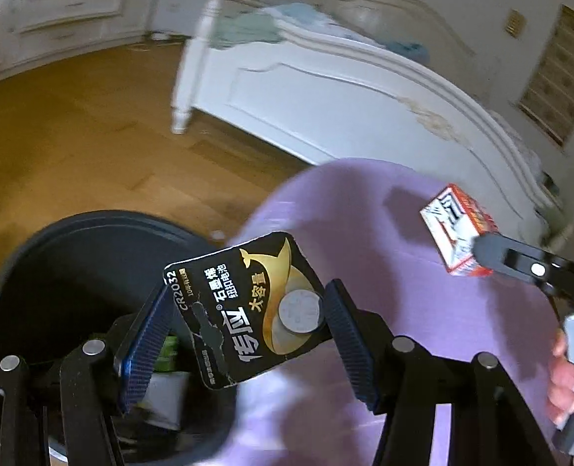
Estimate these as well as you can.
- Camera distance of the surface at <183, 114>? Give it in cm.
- About 119.2cm.
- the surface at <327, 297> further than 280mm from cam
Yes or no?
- No.
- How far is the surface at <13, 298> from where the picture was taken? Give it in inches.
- About 8.0in.
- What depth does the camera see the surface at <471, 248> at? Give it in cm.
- About 15.2cm.
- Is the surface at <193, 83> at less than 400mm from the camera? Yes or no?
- No.
